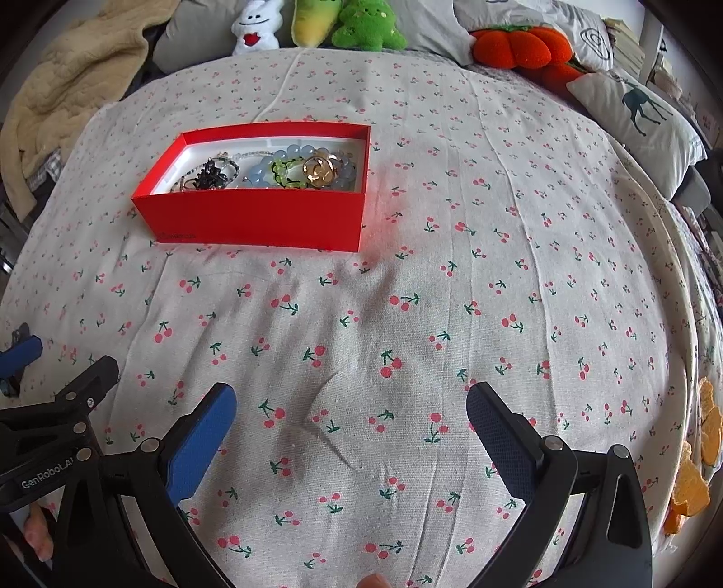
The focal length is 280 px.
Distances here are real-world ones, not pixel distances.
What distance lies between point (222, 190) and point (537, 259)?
246mm

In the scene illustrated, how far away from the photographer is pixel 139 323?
165 mm

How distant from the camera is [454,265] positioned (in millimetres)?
191

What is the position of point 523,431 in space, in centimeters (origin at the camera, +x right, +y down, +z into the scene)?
(5.2, 3.9, 6.8)

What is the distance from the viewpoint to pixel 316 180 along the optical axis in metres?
0.179

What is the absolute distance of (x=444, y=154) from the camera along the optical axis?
9.94 inches

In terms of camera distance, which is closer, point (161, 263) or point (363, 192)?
point (363, 192)

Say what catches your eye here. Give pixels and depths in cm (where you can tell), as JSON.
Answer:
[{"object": "black ornament", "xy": [209, 174], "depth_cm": 17.3}, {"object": "gold ring", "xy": [318, 169]}, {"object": "cream bedsheet", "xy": [406, 316], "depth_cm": 17.3}]

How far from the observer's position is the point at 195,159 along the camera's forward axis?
0.200 meters

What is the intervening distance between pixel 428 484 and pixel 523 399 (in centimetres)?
8.2

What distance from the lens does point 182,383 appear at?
0.147 metres

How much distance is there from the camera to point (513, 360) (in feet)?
0.528

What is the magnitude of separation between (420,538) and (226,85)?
589 mm

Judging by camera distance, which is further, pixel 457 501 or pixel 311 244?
pixel 311 244

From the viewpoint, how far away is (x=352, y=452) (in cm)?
13.0

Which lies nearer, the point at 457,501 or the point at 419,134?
the point at 457,501

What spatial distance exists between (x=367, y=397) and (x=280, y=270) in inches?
4.06

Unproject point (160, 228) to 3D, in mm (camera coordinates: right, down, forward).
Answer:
(-159, -64, 183)
